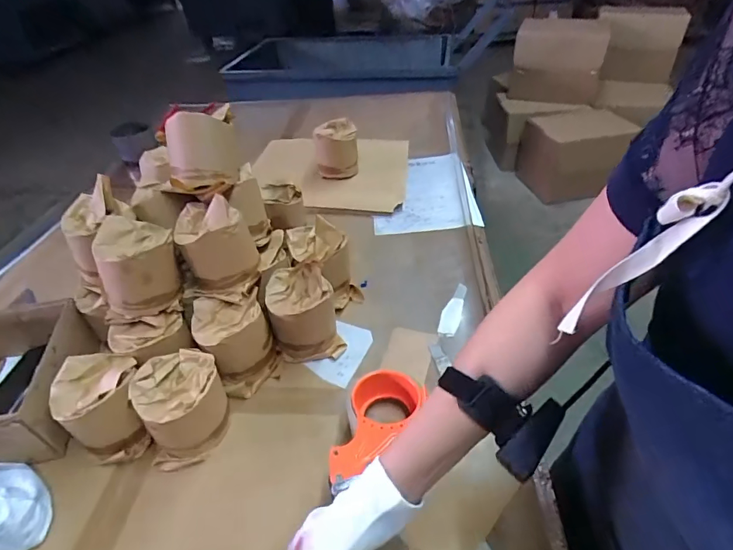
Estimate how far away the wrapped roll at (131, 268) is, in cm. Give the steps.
Edges: (123, 216), (123, 322)
True span: about 14.3 cm
Apparent span = 322 - 216 = 106 px
Focal length: about 440 px
Depth = focal length * true span / apparent span = 440 * 14.3 / 106 = 59.4 cm
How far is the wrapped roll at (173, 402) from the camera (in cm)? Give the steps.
Edges: (160, 355), (197, 463)
True span: about 13.8 cm
Apparent span = sqrt((197 - 160)^2 + (463 - 355)^2) = 114 px
Depth = focal length * true span / apparent span = 440 * 13.8 / 114 = 53.3 cm
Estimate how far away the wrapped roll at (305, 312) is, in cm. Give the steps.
Edges: (292, 267), (314, 360)
True span: about 13.6 cm
Apparent span = sqrt((314 - 292)^2 + (360 - 267)^2) = 96 px
Depth = focal length * true span / apparent span = 440 * 13.6 / 96 = 62.3 cm
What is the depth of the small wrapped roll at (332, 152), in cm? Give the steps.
Edges: (336, 118), (336, 179)
True span: about 14.1 cm
Apparent span = 179 - 118 = 61 px
Depth = focal length * true span / apparent span = 440 * 14.1 / 61 = 101.7 cm
